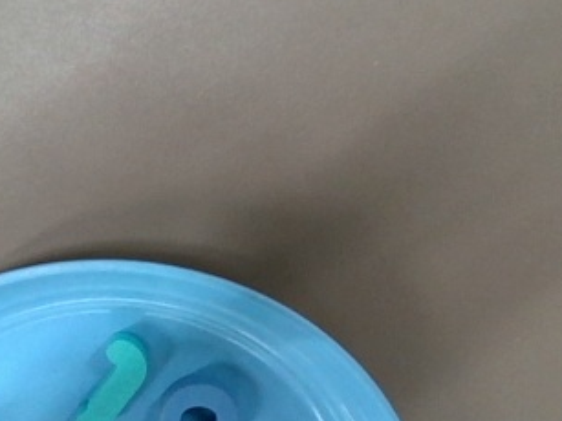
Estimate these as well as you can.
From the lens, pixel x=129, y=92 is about 0.201 meters away.
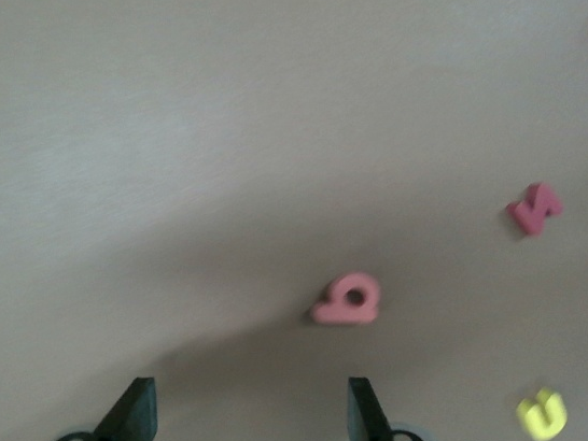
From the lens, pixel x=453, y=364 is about 0.238 meters away.
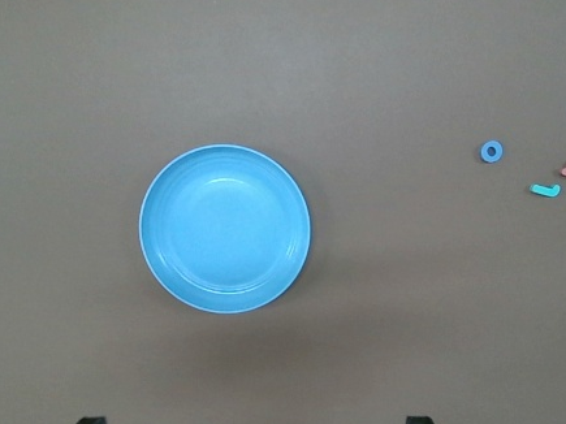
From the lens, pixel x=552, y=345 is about 0.621 meters away.
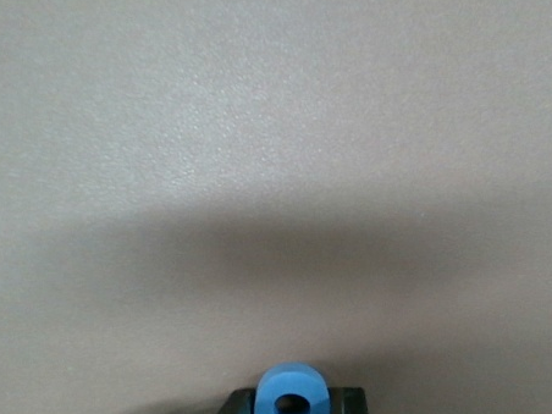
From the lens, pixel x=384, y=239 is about 0.150 meters away.
